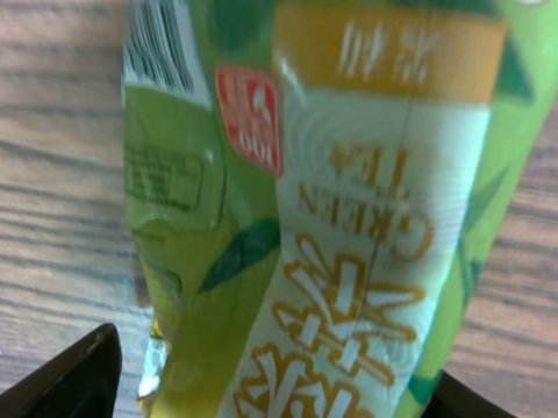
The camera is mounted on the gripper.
the depth at the point at (293, 324) (cm)? Answer: 6.4cm
the depth at the point at (100, 400) (cm)? Answer: 8.0cm
the depth at the point at (78, 194) (cm)? Answer: 9.1cm
the depth at the point at (531, 161) (cm)? Answer: 9.6cm
